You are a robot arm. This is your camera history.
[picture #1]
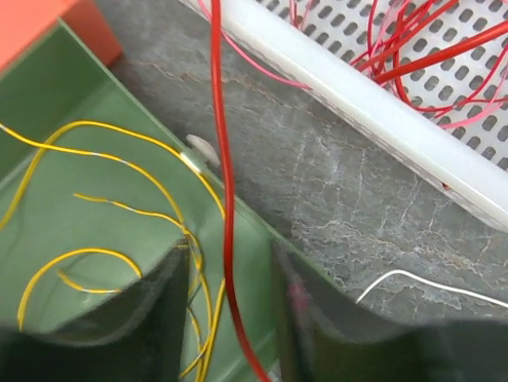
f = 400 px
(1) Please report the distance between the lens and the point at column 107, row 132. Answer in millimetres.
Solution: ~238 mm
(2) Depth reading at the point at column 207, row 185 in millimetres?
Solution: ~226 mm
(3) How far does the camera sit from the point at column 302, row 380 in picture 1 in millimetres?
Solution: ~83 mm
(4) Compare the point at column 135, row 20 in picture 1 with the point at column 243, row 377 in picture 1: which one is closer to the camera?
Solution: the point at column 243, row 377 in picture 1
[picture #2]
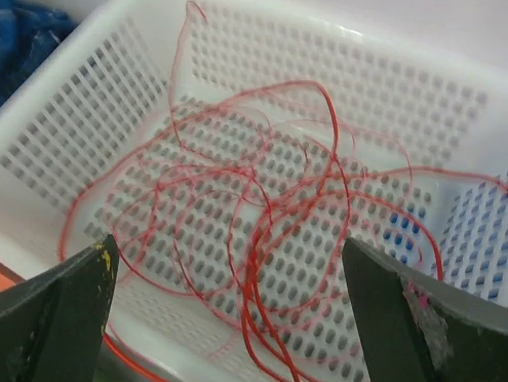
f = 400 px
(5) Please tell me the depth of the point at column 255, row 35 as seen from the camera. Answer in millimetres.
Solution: ~339 mm
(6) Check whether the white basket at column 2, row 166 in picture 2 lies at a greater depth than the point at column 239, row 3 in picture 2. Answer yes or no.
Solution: no
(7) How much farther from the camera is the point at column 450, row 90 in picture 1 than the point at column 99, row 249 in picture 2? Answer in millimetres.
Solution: 101 mm
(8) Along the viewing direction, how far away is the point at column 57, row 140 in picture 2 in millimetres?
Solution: ~309 mm
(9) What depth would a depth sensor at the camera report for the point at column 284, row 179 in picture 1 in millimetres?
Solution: ~231 mm
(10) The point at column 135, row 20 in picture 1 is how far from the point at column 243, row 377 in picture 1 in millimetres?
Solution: ~226 mm
